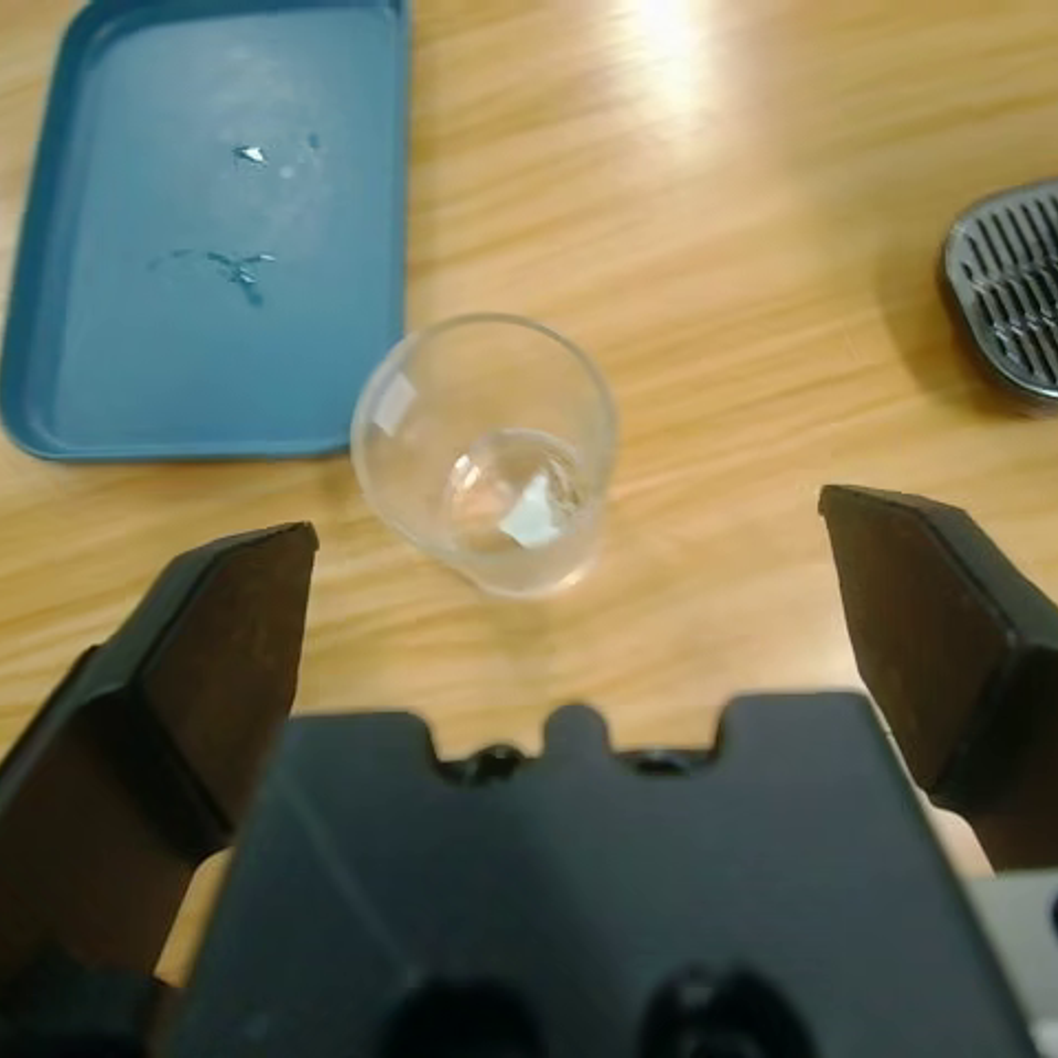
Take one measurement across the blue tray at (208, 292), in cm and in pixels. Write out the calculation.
True size ≈ 16.9 cm
Edges: (23, 227), (404, 232)
Size in pixels = √((404 - 23)² + (232 - 227)²) = 381 px
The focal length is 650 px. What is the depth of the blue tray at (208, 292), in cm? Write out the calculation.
Distance = focal length · true size / size in pixels = 650 · 16.9 / 381 = 28.8 cm
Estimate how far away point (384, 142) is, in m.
0.286
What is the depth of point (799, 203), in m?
0.273
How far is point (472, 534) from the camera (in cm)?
25.7
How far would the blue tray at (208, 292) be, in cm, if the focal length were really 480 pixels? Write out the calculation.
Distance = focal length · true size / size in pixels = 480 · 16.9 / 381 = 21.3 cm
